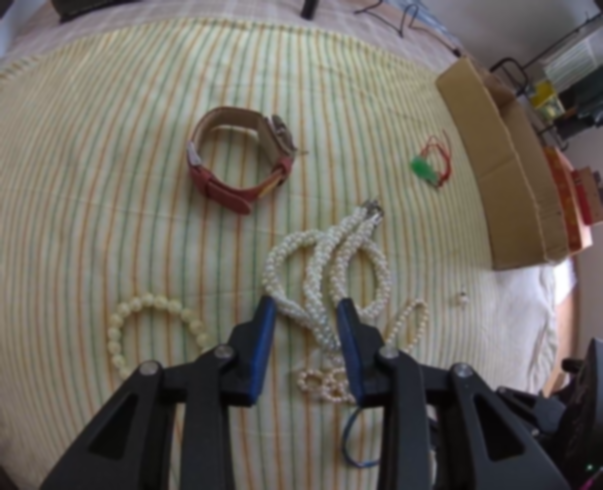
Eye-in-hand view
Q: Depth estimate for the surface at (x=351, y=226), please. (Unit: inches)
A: About 5.5 inches
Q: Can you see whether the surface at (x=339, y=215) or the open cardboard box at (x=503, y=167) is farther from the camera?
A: The open cardboard box at (x=503, y=167)
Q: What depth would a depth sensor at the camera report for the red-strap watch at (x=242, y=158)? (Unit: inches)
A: About 5.4 inches
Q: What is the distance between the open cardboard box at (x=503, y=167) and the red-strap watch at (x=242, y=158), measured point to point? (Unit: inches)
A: About 9.1 inches
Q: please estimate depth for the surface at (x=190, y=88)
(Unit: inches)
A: About 5.3 inches
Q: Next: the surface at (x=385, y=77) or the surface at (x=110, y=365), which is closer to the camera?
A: The surface at (x=110, y=365)
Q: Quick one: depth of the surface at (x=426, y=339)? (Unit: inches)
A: About 6.0 inches
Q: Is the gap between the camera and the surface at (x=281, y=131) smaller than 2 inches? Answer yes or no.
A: No
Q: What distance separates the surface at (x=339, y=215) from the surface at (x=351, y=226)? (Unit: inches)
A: About 0.5 inches
